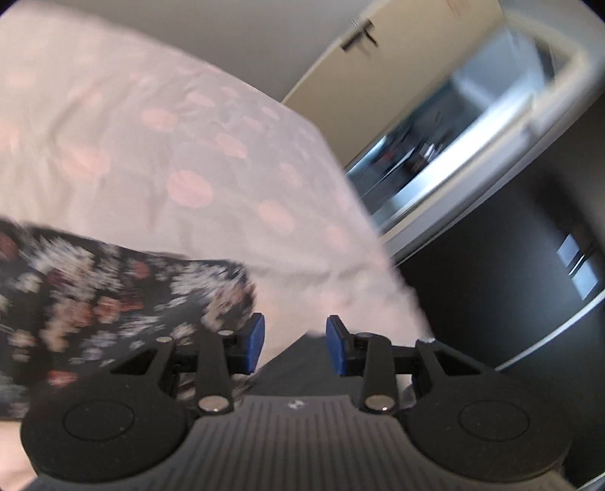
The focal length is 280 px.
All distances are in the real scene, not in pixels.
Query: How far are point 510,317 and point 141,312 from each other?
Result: 148.1 cm.
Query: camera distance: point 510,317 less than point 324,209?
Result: No.
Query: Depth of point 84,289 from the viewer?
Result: 19.5 cm.
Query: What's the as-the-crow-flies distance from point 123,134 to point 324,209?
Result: 41.2 cm.
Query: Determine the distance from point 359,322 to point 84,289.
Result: 37.9 cm.
